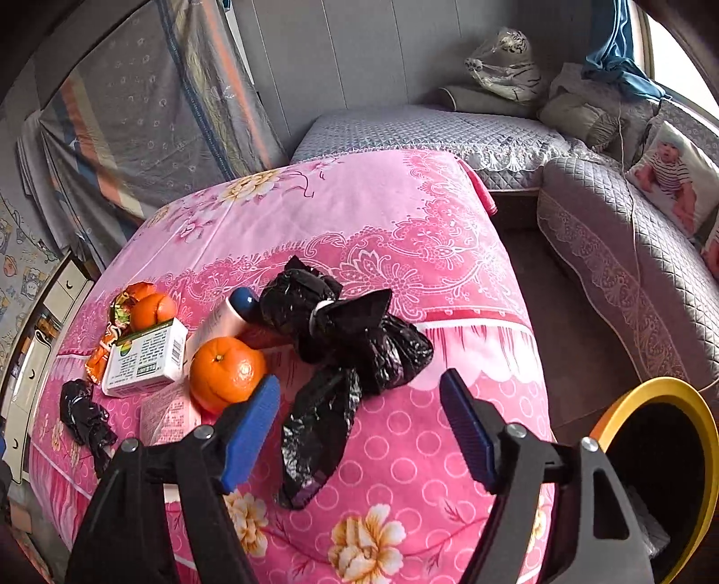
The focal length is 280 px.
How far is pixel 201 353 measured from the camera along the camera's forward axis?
0.568 feet

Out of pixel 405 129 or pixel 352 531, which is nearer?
pixel 352 531

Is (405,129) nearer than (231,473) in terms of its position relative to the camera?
No

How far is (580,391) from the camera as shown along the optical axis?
58.6 centimetres

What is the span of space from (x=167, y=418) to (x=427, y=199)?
332 millimetres

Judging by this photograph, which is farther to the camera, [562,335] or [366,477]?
[562,335]

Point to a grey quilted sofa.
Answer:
(629, 252)

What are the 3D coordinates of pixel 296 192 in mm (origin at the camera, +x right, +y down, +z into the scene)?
(-94, -169, 382)

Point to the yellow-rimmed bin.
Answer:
(665,395)

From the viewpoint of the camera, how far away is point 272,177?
44.1cm

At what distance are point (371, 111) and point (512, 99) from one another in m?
0.84

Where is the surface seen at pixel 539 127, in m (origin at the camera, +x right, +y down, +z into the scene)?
(0.906, -0.899, 0.954)

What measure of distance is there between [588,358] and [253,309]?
926 millimetres

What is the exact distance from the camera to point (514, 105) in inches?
43.17

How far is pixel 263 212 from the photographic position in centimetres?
36.5

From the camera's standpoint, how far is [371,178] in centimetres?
35.7

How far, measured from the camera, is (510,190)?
2.730ft

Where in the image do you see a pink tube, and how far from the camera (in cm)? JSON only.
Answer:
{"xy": [225, 317], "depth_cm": 21.1}

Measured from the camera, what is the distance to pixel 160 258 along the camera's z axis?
35.5cm

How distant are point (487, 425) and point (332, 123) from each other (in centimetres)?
147.8
